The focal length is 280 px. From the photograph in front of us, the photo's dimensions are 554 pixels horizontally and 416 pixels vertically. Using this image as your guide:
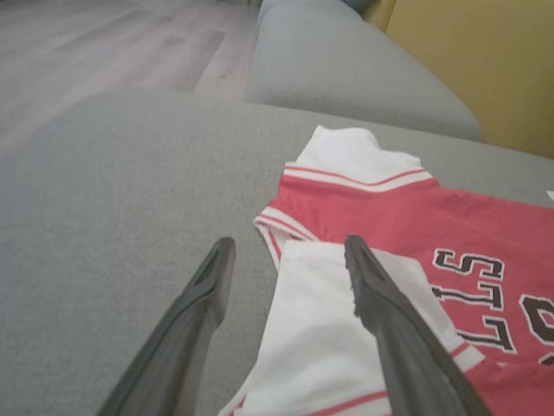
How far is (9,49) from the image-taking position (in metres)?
1.304

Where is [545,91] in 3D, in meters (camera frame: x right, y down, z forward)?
(0.560, -0.245, 0.555)

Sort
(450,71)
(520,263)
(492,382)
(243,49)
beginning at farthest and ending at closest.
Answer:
(243,49) → (450,71) → (520,263) → (492,382)

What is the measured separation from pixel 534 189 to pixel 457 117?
1.162 ft

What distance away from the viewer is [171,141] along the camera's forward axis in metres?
0.307

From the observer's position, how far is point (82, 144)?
290mm

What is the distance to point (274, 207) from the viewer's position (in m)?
0.240

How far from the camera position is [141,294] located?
0.588 ft

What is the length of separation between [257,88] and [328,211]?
0.475 m

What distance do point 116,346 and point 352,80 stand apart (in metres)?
0.650

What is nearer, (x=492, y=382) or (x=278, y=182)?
(x=492, y=382)

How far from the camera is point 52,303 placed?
6.66 inches

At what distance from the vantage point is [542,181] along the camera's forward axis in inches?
14.48

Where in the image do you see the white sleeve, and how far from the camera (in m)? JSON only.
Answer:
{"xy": [317, 347], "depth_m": 0.156}

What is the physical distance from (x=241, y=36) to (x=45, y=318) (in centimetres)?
236.5

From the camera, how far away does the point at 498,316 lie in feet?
0.653

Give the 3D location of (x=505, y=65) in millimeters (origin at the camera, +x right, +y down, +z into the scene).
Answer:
(554, -349, 657)

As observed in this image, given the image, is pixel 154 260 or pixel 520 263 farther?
pixel 520 263
